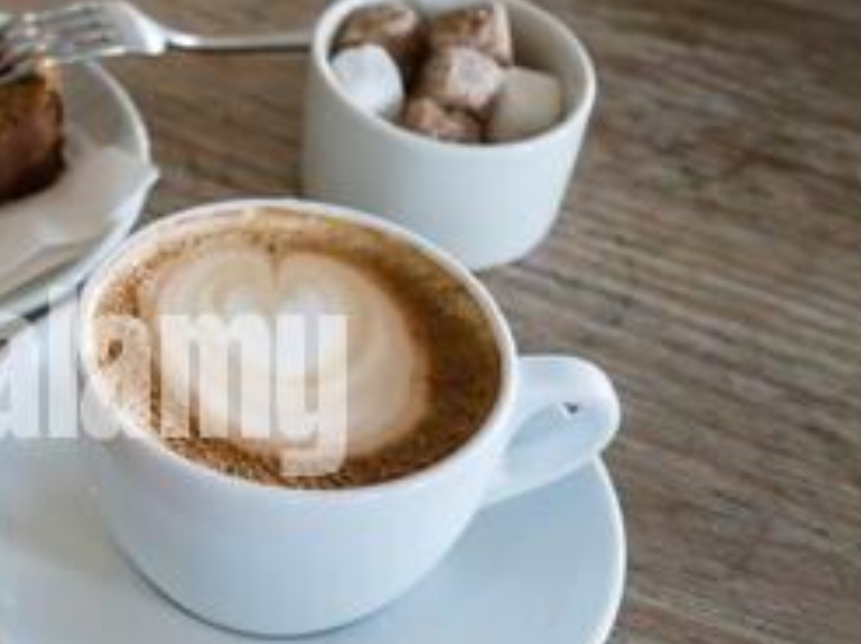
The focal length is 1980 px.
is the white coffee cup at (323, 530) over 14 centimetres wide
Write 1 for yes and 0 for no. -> 0
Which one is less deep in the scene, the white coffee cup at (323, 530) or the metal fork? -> The white coffee cup.
